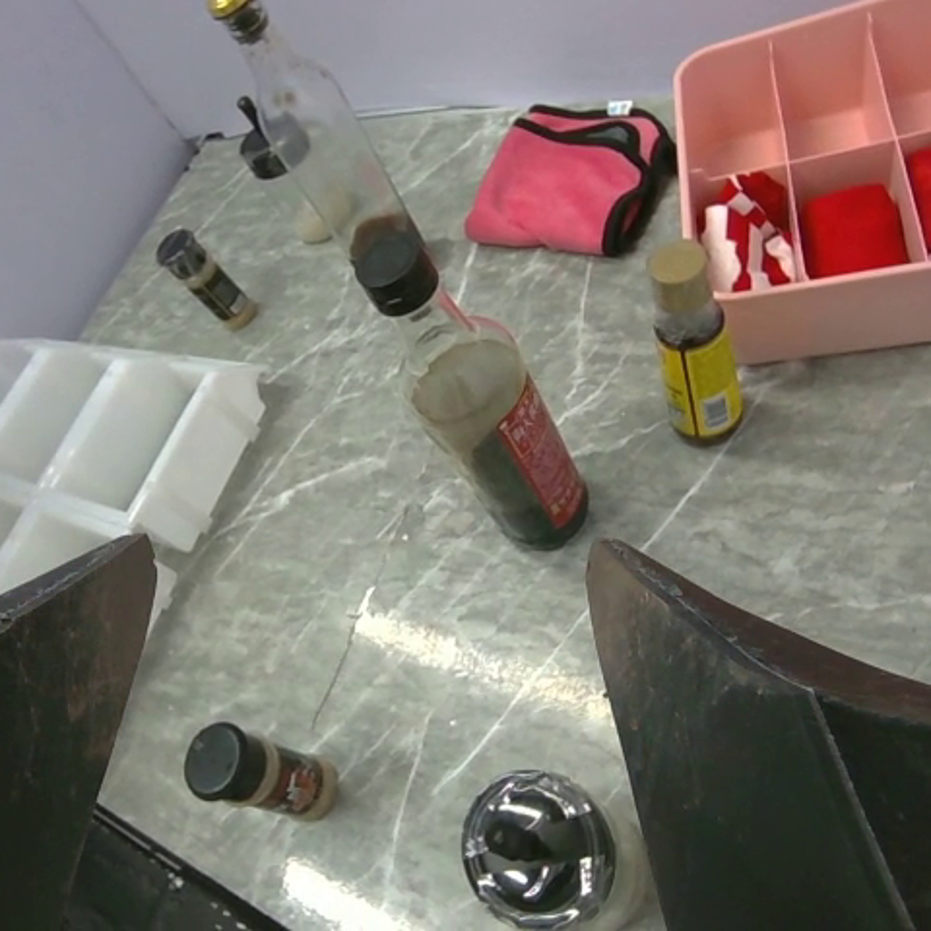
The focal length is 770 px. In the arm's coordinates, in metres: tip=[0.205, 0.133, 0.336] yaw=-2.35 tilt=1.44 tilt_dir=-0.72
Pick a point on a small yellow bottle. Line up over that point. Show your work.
Small yellow bottle: pixel (691, 328)
Spot straight below the gripper: (661, 794)
Offset right in the picture ~ 0.071 m
Offset up in the picture ~ 0.210 m
Picture right, in the arm's axes = (cos(yaw), sin(yaw)) = (cos(-2.35), sin(-2.35)) = (-0.703, -0.711)
Picture up, in the arm's axes = (-sin(yaw), cos(yaw)) = (0.711, -0.703)
Move = offset right * picture right + offset up * picture up = 0.071 * (-0.703, -0.711) + 0.210 * (0.711, -0.703) = (0.099, -0.198) m
New position = tip + move = (0.205, 0.133) + (0.099, -0.198) = (0.304, -0.065) m
Distance to move = sqrt(0.099**2 + (-0.198)**2) = 0.221 m
Already lined up (within 0.02 m)? 0.221 >= 0.02, so no
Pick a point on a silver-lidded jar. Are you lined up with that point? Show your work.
Silver-lidded jar: pixel (553, 862)
Spot straight below the gripper: (661, 794)
Offset right in the picture ~ -0.030 m
Offset up in the picture ~ -0.038 m
Picture right, in the arm's axes = (cos(yaw), sin(yaw)) = (cos(-2.35), sin(-2.35)) = (-0.703, -0.711)
Picture up, in the arm's axes = (-sin(yaw), cos(yaw)) = (0.711, -0.703)
Move = offset right * picture right + offset up * picture up = -0.030 * (-0.703, -0.711) + (-0.038) * (0.711, -0.703) = (-0.006, 0.048) m
New position = tip + move = (0.205, 0.133) + (-0.006, 0.048) = (0.199, 0.181) m
Distance to move = sqrt((-0.006)**2 + 0.048**2) = 0.048 m
Lined up (within 0.02 m)? 0.048 >= 0.02, so no
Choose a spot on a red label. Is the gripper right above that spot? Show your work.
Red label: pixel (530, 435)
Spot straight below the gripper: (661, 794)
Offset right in the picture ~ -0.018 m
Offset up in the picture ~ 0.161 m
Picture right, in the arm's axes = (cos(yaw), sin(yaw)) = (cos(-2.35), sin(-2.35)) = (-0.703, -0.711)
Picture up, in the arm's axes = (-sin(yaw), cos(yaw)) = (0.711, -0.703)
Move = offset right * picture right + offset up * picture up = -0.018 * (-0.703, -0.711) + 0.161 * (0.711, -0.703) = (0.127, -0.100) m
New position = tip + move = (0.205, 0.133) + (0.127, -0.100) = (0.332, 0.033) m
Distance to move = sqrt(0.127**2 + (-0.100)**2) = 0.162 m
Lined up (within 0.02 m)? 0.162 >= 0.02, so no
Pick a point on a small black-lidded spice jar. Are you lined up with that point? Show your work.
Small black-lidded spice jar: pixel (237, 767)
Spot straight below the gripper: (661, 794)
Offset right in the picture ~ -0.197 m
Offset up in the picture ~ 0.011 m
Picture right, in the arm's axes = (cos(yaw), sin(yaw)) = (cos(-2.35), sin(-2.35)) = (-0.703, -0.711)
Picture up, in the arm's axes = (-sin(yaw), cos(yaw)) = (0.711, -0.703)
Move = offset right * picture right + offset up * picture up = -0.197 * (-0.703, -0.711) + 0.011 * (0.711, -0.703) = (0.146, 0.132) m
New position = tip + move = (0.205, 0.133) + (0.146, 0.132) = (0.351, 0.265) m
Distance to move = sqrt(0.146**2 + 0.132**2) = 0.197 m
Lined up (within 0.02 m)? 0.197 >= 0.02, so no
